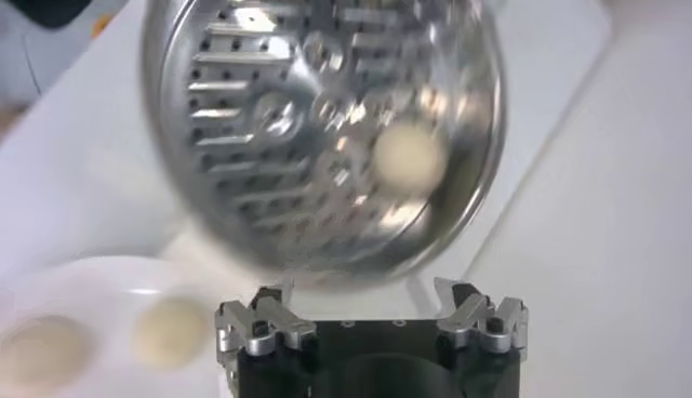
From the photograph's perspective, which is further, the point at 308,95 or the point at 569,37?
the point at 569,37

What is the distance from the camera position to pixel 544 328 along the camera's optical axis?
0.575 m

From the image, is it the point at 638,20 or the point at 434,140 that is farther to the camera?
the point at 638,20

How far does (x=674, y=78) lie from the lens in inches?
22.62

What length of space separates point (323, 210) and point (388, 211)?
6.5 cm

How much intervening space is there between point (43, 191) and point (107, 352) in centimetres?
19.1

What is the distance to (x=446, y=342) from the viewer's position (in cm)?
15.0

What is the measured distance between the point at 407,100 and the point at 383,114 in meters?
0.030

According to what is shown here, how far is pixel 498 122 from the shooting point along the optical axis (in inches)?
13.01

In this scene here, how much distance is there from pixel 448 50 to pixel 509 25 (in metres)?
0.302

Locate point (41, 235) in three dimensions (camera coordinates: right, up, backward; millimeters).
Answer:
(-330, -34, -380)

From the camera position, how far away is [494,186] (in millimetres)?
579

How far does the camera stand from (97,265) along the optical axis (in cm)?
38.7

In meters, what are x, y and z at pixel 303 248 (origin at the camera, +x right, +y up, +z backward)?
(-0.043, -0.042, -0.332)

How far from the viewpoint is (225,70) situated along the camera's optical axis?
29.9 cm

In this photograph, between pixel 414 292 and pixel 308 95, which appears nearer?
pixel 308 95

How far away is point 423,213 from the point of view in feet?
1.146

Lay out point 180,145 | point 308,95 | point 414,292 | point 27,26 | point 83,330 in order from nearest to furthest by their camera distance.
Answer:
point 180,145
point 308,95
point 83,330
point 414,292
point 27,26

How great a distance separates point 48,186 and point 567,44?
77.7 cm

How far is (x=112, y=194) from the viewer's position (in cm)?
40.0

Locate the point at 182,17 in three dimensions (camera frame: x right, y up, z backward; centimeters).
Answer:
(-12.9, 14.3, -27.4)

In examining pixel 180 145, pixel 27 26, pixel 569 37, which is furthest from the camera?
pixel 27 26

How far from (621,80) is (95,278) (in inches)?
33.79
